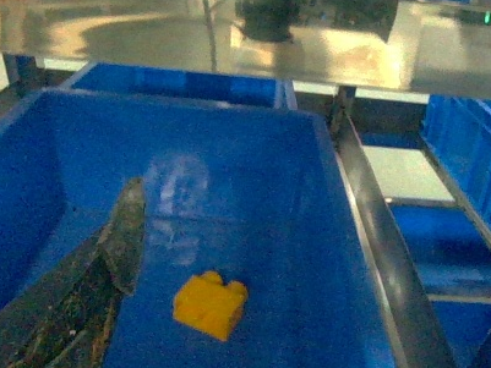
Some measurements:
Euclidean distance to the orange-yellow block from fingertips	17.5in
